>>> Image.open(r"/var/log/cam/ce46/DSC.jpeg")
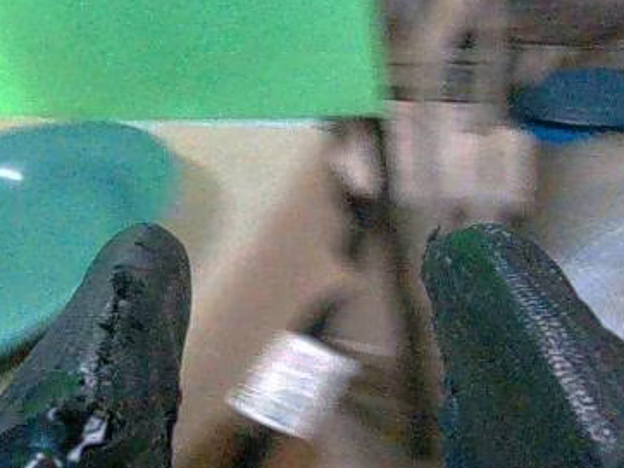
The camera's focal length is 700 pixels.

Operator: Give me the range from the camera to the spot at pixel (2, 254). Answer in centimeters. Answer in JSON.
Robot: {"value_cm": 33.6}
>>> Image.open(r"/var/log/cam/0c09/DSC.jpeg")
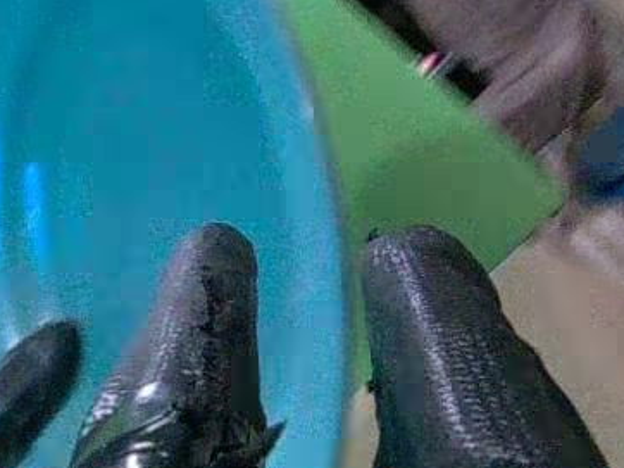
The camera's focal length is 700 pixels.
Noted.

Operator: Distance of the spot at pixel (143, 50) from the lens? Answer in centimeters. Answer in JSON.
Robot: {"value_cm": 19.4}
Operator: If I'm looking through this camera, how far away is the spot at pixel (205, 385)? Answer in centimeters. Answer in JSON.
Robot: {"value_cm": 6.8}
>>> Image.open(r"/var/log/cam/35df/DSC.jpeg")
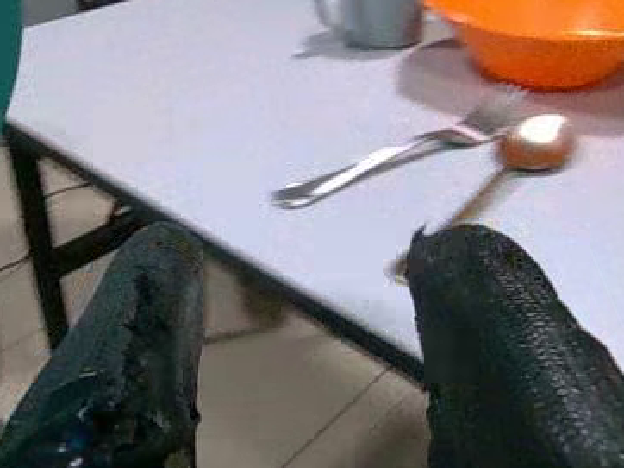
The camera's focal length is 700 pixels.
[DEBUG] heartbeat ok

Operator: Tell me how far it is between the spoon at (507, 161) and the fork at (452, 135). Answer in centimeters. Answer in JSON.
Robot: {"value_cm": 4.2}
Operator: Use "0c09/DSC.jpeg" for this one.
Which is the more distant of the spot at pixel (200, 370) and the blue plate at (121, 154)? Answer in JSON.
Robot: {"value": "blue plate at (121, 154)"}
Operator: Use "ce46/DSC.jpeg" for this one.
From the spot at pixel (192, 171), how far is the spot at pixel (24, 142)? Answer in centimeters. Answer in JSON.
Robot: {"value_cm": 10.0}
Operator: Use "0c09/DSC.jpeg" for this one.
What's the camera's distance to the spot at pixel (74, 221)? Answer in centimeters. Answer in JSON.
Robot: {"value_cm": 26.1}
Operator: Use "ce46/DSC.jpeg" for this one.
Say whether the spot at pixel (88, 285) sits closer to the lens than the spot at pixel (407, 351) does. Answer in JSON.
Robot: {"value": true}
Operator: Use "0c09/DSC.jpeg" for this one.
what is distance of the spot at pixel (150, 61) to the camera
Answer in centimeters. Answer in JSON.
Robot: {"value_cm": 19.3}
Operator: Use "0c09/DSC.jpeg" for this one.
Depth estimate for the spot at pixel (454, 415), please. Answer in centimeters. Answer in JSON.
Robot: {"value_cm": 6.5}
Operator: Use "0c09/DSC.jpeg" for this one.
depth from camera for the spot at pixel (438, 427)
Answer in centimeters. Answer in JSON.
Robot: {"value_cm": 6.5}
